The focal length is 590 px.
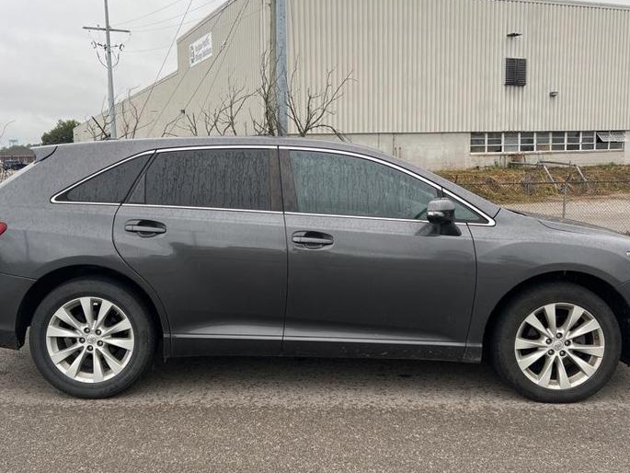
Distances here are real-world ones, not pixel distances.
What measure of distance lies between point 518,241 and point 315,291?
52.0 inches

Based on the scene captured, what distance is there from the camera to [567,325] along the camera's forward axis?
3825 mm

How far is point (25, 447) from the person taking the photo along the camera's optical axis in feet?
10.5

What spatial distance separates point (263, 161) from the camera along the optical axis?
3.94 m

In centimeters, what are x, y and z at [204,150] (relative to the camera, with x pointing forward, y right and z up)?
(396, -75, 58)

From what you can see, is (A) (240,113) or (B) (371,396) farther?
(A) (240,113)

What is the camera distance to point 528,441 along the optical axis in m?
3.37

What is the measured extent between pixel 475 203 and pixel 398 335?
99cm

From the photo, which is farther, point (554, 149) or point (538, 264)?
point (554, 149)

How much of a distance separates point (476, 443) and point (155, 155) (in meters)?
2.67

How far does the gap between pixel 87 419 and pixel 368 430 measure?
169 cm

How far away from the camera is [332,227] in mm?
3768

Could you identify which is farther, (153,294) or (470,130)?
(470,130)

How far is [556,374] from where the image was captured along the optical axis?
3887 mm

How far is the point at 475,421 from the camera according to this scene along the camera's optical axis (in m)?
3.61

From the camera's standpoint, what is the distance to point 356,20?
1021 inches

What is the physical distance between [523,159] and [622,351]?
27.6 meters

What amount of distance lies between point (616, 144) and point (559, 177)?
8456 mm

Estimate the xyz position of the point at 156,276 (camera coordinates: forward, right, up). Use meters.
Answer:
(3.73, -1.00, -0.25)

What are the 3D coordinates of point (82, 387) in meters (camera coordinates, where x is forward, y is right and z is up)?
(3.81, -1.51, -0.98)

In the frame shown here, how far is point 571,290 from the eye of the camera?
3.82m
